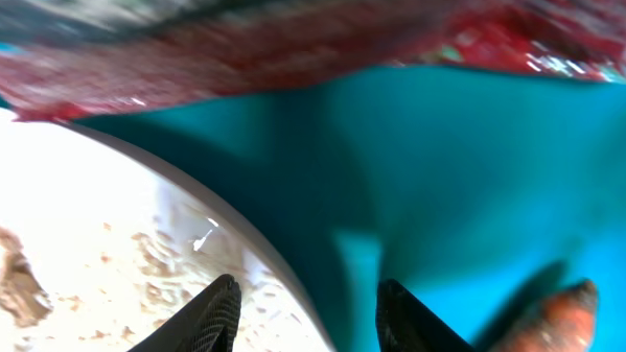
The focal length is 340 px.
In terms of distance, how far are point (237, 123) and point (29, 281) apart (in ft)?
0.27

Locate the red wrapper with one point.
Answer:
(288, 47)

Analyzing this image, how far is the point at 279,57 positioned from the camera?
75mm

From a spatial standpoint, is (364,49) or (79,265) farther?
(79,265)

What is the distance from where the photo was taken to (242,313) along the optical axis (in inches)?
3.92

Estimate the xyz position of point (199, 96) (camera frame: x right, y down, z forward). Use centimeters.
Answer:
(-2.8, -1.9, 8.2)

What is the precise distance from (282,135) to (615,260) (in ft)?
0.31

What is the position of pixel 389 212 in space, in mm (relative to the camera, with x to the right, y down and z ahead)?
(20, 10, 90)

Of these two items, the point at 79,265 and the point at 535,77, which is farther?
the point at 79,265

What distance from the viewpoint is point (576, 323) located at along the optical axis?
81 mm

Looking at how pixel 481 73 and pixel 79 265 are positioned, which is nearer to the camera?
pixel 481 73

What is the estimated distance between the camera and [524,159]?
8.3 cm

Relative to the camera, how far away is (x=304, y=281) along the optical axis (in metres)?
0.10

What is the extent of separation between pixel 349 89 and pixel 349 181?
0.076 feet

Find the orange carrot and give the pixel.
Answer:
[554,319]

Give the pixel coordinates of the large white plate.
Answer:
(79, 214)

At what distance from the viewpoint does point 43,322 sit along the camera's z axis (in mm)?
102

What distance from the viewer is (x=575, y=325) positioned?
0.266ft

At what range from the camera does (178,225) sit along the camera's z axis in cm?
9.2

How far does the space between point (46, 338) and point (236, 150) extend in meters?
0.09
